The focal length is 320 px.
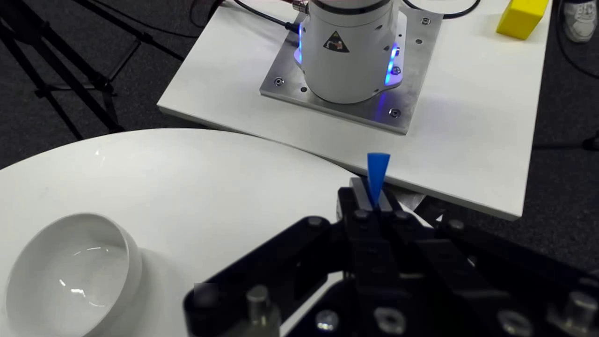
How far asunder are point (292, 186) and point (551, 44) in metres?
1.541

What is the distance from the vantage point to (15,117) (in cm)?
156.4

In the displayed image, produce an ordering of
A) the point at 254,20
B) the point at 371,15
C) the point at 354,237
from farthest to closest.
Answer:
the point at 254,20 → the point at 371,15 → the point at 354,237

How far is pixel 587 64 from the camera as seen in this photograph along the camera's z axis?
1334mm

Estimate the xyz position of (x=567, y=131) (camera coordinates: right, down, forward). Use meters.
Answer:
(1.043, -0.141, 1.225)

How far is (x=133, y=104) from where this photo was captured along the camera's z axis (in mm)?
1516

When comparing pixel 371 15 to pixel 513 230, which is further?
pixel 513 230

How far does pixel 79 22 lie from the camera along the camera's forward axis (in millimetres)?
1785

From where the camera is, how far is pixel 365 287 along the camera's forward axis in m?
0.081

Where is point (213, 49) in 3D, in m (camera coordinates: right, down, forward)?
(-0.155, -0.225, 0.609)

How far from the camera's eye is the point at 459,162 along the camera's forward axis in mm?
471

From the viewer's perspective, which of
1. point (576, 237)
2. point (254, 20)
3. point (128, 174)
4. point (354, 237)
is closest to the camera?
point (354, 237)

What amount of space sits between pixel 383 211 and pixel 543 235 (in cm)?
127.1

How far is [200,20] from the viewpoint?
167.6 centimetres

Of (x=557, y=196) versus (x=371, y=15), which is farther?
(x=557, y=196)

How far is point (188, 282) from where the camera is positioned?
44.0cm

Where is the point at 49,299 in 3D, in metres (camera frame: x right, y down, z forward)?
(-0.313, 0.168, 0.410)

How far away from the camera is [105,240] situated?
0.442m

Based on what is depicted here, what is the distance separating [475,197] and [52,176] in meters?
0.664

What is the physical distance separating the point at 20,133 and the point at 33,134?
0.232 feet

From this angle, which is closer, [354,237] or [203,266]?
[354,237]

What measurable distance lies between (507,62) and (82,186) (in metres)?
0.726

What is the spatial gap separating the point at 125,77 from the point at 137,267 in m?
1.464
